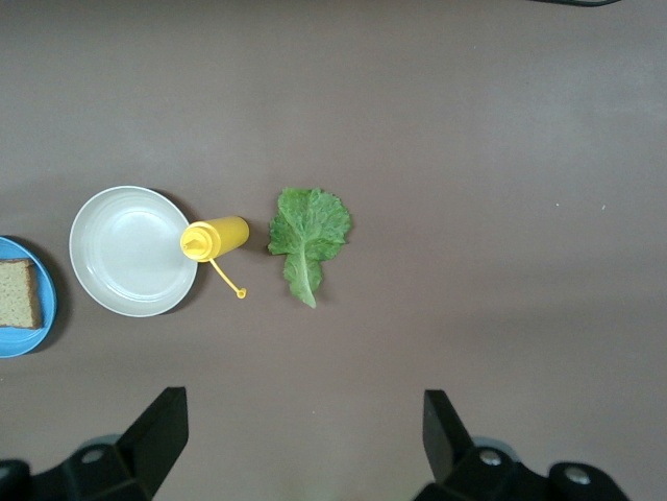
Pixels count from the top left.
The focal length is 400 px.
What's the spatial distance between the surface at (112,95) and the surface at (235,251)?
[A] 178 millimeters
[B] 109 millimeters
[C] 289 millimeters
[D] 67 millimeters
[C]

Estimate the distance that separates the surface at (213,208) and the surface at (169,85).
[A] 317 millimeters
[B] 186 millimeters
[B]

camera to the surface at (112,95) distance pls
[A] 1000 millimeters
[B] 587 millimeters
[B]

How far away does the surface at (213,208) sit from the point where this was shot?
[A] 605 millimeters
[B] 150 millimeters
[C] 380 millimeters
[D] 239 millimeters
[A]

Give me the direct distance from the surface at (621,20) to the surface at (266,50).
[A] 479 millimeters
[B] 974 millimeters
[A]

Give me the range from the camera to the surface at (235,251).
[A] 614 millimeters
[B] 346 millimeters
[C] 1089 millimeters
[A]

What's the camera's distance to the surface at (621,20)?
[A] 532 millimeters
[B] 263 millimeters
[A]

